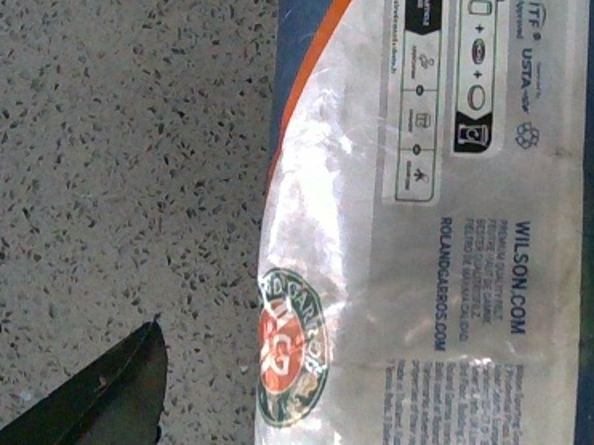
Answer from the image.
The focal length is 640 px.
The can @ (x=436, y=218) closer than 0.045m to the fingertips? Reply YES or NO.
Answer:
YES.
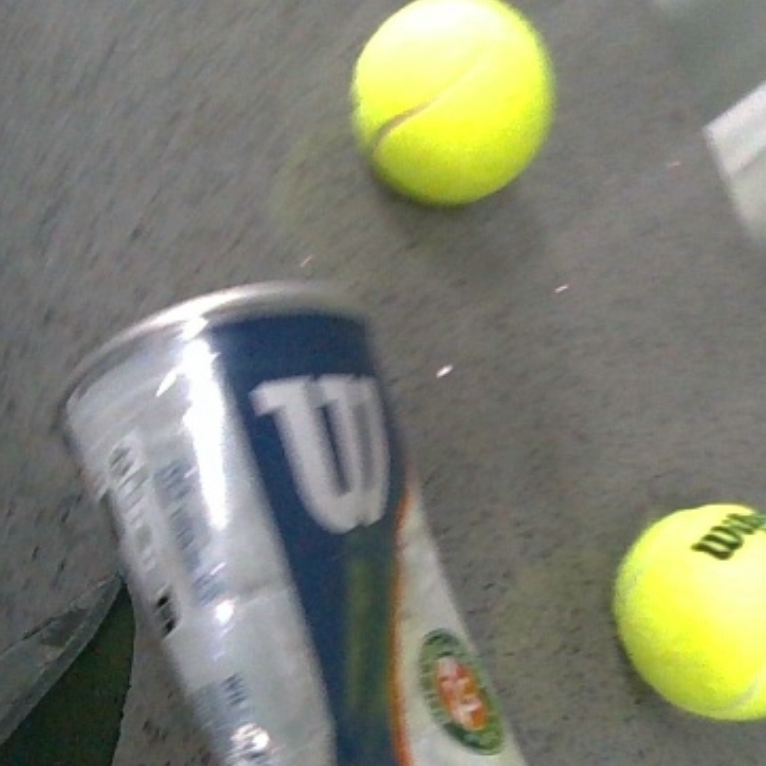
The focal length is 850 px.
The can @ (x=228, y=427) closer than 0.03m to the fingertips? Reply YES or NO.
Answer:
NO.
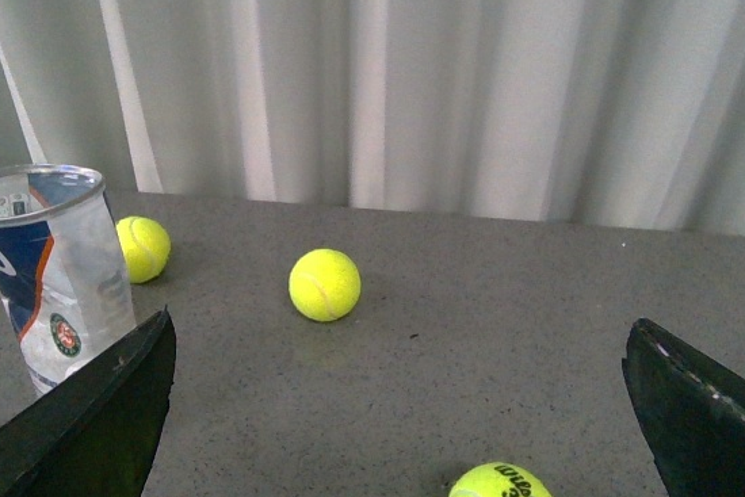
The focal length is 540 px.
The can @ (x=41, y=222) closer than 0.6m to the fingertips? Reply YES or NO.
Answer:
YES.
